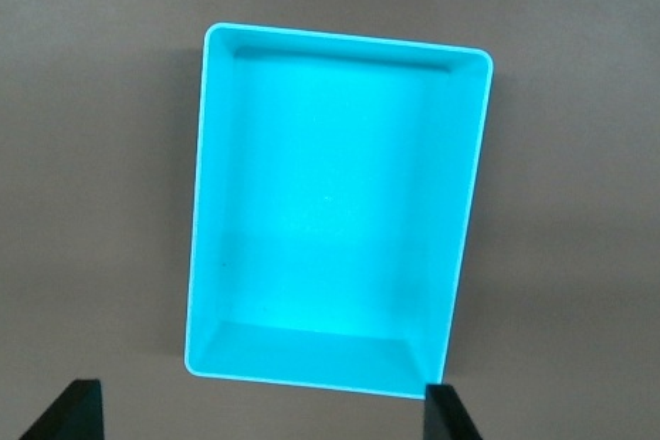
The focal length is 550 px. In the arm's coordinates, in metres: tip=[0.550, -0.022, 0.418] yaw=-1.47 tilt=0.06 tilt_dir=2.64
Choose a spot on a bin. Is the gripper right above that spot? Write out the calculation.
Bin: at (337, 209)
Where the gripper would land: (304, 185)
Offset right in the image ≈ 0.034 m
Offset up in the image ≈ -0.026 m
Image right, in the arm's axes = (cos(yaw), sin(yaw)) = (cos(-1.47), sin(-1.47)) = (0.101, -0.995)
Image up, in the arm's axes = (-sin(yaw), cos(yaw)) = (0.995, 0.101)
Move = offset right * image right + offset up * image up = 0.034 * (0.101, -0.995) + (-0.026) * (0.995, 0.101) = (-0.022, -0.036) m
Goal = tip + move = (0.550, -0.022) + (-0.022, -0.036) = (0.528, -0.058) m
Length of the move = sqrt((-0.022)^2 + (-0.036)^2) = 0.042 m
Lined up (within 0.02 m)? 0.042 >= 0.02, so no
